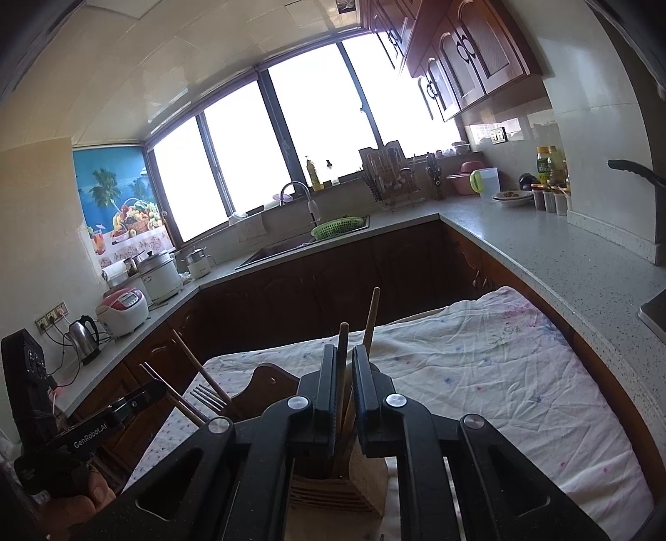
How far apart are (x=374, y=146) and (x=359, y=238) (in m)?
0.91

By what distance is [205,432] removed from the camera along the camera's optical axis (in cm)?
6.0

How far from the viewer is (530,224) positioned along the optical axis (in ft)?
2.00

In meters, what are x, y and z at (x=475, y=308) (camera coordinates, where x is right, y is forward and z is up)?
(0.269, 0.453, -0.044)

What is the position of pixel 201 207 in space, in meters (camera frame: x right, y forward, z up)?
(-1.213, 1.972, 0.692)

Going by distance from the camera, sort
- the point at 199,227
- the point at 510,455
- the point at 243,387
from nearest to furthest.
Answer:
the point at 510,455 < the point at 243,387 < the point at 199,227

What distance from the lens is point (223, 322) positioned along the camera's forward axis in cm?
149.7

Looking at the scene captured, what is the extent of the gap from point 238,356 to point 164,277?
116.4 centimetres

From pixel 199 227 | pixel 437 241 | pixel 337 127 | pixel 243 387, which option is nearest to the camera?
pixel 243 387

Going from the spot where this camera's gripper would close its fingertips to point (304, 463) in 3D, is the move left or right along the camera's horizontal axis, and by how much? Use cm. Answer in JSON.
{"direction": "left", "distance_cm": 2.9}

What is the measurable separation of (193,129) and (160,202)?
0.75 meters

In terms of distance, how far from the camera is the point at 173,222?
201.1cm

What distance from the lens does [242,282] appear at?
4.479 ft

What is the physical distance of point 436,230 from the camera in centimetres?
112.7

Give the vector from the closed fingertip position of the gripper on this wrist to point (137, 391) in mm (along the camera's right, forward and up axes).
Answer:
(-170, 23, -52)

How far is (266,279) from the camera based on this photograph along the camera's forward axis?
1339 millimetres

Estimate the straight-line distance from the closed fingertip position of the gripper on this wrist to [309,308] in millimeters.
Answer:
1262

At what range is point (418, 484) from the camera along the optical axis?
4.3cm

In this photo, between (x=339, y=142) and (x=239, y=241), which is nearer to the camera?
(x=339, y=142)

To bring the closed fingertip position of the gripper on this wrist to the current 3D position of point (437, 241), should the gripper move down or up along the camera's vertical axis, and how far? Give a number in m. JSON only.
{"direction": "up", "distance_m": 0.249}

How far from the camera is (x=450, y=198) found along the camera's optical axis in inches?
52.54

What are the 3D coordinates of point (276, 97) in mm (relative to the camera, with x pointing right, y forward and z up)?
(-480, 1555, 1460)

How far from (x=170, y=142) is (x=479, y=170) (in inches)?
98.15

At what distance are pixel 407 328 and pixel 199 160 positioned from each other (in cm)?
222.3

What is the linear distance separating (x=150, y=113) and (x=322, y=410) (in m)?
2.52

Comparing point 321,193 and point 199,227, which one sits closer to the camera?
point 321,193

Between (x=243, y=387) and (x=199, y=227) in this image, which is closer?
(x=243, y=387)
